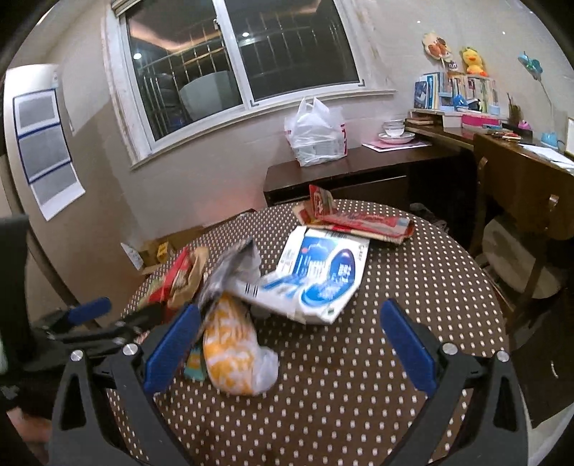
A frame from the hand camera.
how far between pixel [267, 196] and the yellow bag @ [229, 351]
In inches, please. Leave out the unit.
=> 27.1
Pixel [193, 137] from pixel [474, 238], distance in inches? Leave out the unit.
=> 54.9
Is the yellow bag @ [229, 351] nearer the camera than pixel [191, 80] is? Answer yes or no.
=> Yes
